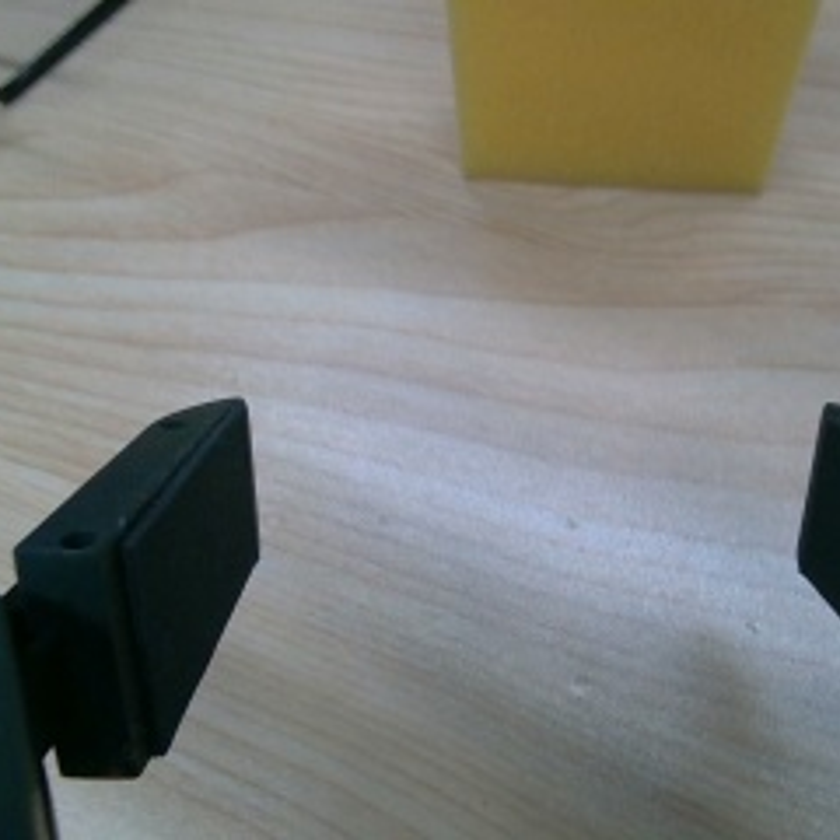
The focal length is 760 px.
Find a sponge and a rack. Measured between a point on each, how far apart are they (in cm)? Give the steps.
Sponge: pixel (628, 89), depth ≈ 15.4 cm
Rack: pixel (5, 92), depth ≈ 21.1 cm
Gap in the image plane ≈ 16.3 cm
Depth gap = 21.1 - 15.4 = 5.7 cm
Distance = √(gap in the image plane² + depth gap²) = √(16.3² + 5.7²) = 17.3 cm
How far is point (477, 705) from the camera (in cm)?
12.1
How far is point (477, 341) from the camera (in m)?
0.158
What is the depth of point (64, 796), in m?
0.118
